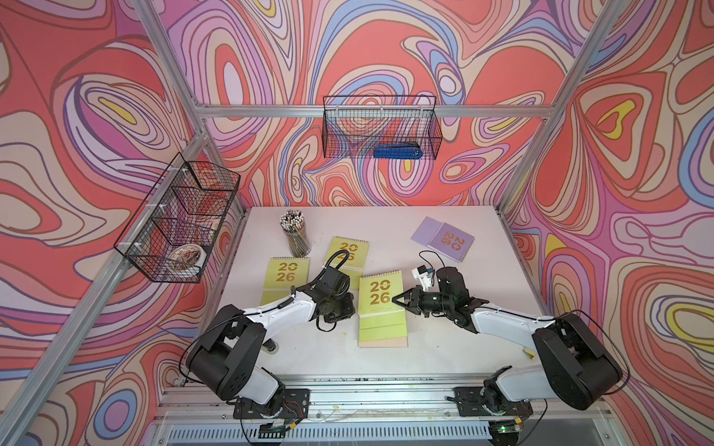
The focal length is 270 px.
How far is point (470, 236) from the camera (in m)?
1.12
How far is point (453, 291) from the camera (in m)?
0.70
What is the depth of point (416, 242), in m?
1.11
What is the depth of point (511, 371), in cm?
63.8
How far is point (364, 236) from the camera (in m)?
1.12
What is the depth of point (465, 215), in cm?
123.0
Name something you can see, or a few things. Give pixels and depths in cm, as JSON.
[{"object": "purple 2026 calendar", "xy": [443, 238], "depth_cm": 110.2}, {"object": "clear cup of coloured pencils", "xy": [293, 222], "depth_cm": 92.7}]
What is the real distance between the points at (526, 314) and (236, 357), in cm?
54.2
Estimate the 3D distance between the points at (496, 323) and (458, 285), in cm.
13.8
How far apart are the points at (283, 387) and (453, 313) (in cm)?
46.0
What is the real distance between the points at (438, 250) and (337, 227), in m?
0.45
